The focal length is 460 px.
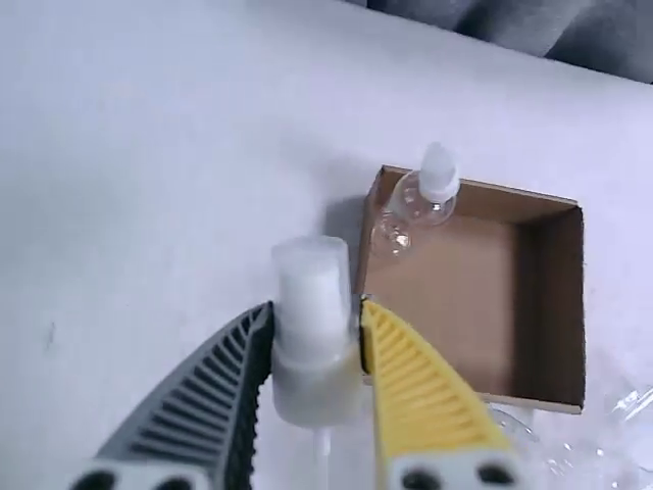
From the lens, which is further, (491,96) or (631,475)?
(491,96)

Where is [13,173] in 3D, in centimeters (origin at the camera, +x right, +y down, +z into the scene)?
(-24.4, -5.8, 35.9)

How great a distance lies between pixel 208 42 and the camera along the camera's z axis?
1.387 feet

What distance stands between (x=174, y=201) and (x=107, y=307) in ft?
0.311

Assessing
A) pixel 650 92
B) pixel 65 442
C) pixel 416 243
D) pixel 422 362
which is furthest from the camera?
pixel 650 92

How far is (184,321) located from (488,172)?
290 mm

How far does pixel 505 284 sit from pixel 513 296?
12 mm

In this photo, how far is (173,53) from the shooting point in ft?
1.359

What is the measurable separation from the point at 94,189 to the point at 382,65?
10.96 inches

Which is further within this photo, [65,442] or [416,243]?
[416,243]

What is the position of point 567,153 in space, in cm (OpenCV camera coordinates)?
(22.6, -8.8, 43.6)

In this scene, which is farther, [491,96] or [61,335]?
[491,96]

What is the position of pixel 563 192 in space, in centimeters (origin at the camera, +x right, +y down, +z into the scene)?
(21.5, -5.0, 42.1)

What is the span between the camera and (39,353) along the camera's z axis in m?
0.319

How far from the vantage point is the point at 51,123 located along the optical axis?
37.7cm

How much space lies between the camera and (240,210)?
14.73 inches

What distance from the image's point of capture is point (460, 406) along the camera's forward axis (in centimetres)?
8.4

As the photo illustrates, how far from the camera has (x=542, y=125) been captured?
0.444m

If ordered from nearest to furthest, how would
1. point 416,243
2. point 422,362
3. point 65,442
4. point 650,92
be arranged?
point 422,362
point 65,442
point 416,243
point 650,92

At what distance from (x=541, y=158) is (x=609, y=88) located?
4.98 inches

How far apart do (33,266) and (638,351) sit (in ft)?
1.568

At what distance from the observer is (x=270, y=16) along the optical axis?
1.449ft

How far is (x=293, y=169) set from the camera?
39.3cm
